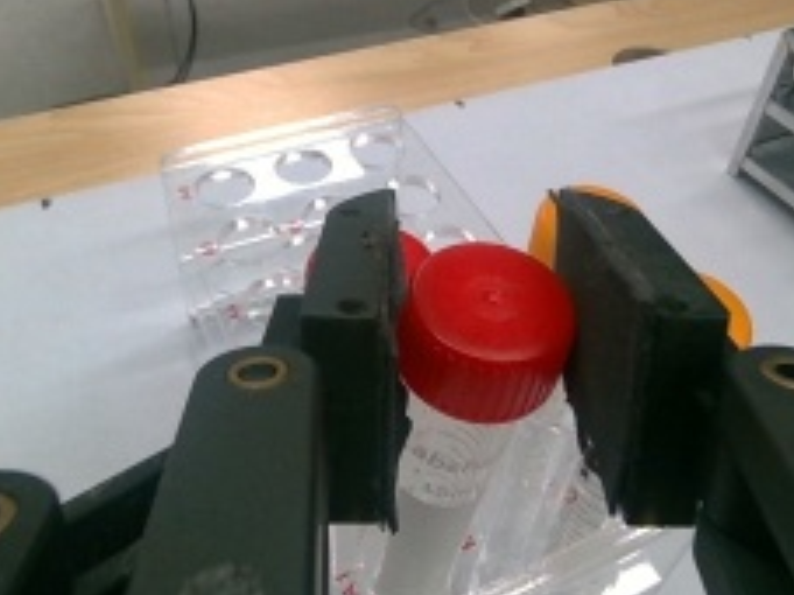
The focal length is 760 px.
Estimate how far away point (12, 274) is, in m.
0.287
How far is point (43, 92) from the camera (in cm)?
162.3
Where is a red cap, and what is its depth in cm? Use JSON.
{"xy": [487, 309], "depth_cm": 9.8}
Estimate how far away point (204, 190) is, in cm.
22.0
